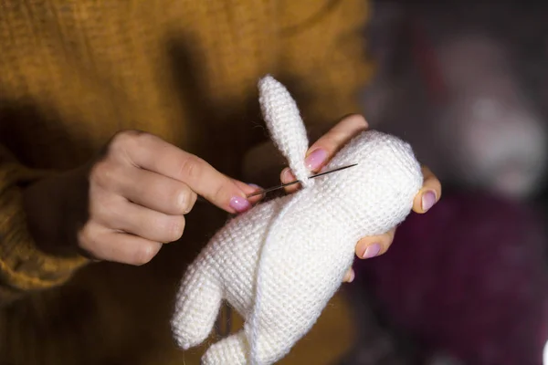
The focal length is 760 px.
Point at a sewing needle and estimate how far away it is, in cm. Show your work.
Location: (298, 181)
Edges: (247, 196), (356, 163)
Size in the image = √((356 − 247)² + (196 − 163)²) = 114 px
Physical size ≈ 6.3 cm
Distance = focal length × physical size ÷ size in the image = 760 × 6.3 ÷ 114 = 42.0 cm
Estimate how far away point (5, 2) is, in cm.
47.9
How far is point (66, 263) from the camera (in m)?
0.47
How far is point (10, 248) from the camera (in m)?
0.47
